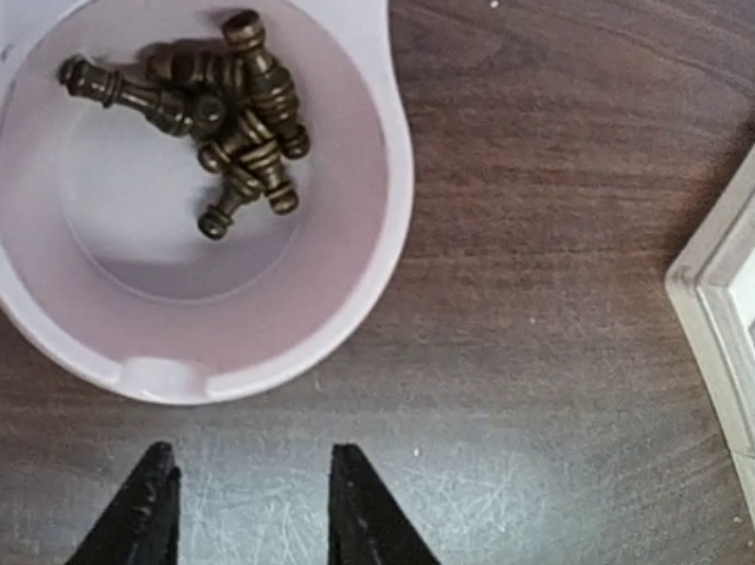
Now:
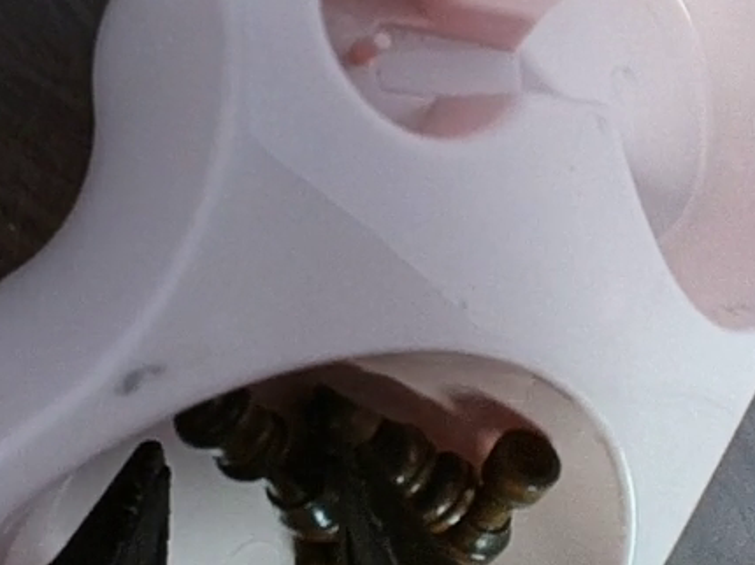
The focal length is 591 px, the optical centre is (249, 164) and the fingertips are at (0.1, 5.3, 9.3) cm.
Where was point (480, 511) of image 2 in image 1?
[249, 66]
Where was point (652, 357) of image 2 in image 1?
out of view
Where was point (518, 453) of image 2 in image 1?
[231, 23]
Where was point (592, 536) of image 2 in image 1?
[317, 42]
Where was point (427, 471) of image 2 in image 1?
[210, 65]
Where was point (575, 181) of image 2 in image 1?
out of view
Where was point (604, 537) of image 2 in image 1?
[321, 38]
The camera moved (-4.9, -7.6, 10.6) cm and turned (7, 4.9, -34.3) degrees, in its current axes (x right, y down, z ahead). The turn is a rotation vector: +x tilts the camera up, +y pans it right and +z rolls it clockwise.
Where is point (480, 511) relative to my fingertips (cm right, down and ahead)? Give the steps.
In image 1: (249, 66)
Lens distortion: too large to triangulate
Estimated depth ≈ 9.3 cm
Right of the camera ≈ 4.4 cm
Down from the camera ≈ 6.6 cm
Offset = (right, down, depth) − fingertips = (4.4, 6.6, 9.3) − (0.1, 5.3, 9.3) = (4.3, 1.3, 0.0) cm
Between the fingers? maybe
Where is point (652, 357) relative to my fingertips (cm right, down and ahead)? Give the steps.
In image 1: out of view, so can't triangulate
Estimated depth ≈ 8.2 cm
Right of the camera ≈ 7.0 cm
Down from the camera ≈ 3.3 cm
Offset = (right, down, depth) − fingertips = (7.0, 3.3, 8.2) − (0.1, 5.3, 9.3) = (6.9, -2.0, -1.1) cm
Between the fingers? no
